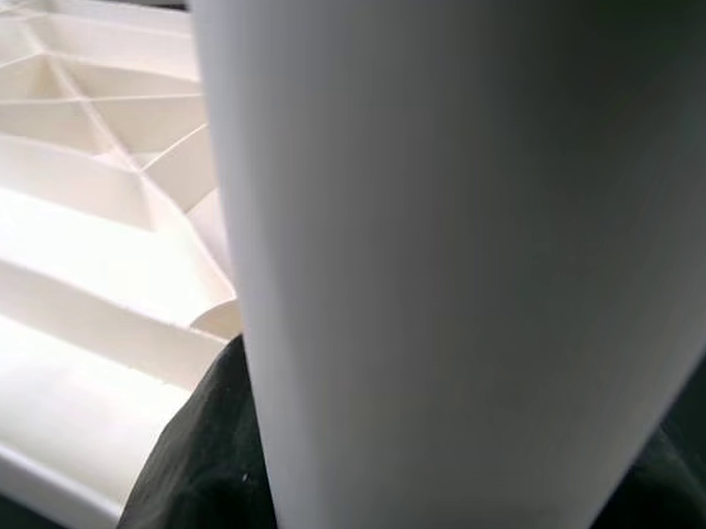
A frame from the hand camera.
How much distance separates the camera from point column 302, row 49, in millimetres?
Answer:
44 mm
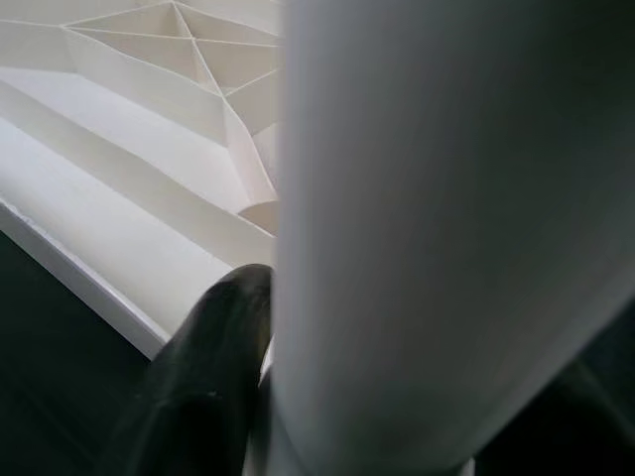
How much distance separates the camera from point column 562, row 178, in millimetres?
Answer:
79 mm
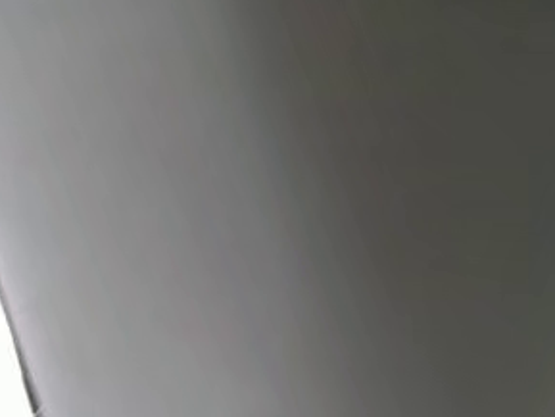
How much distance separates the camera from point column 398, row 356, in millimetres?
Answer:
60 mm
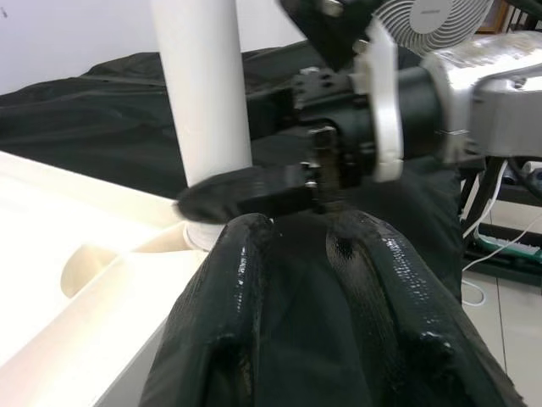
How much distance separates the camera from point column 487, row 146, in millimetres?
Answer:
167 mm
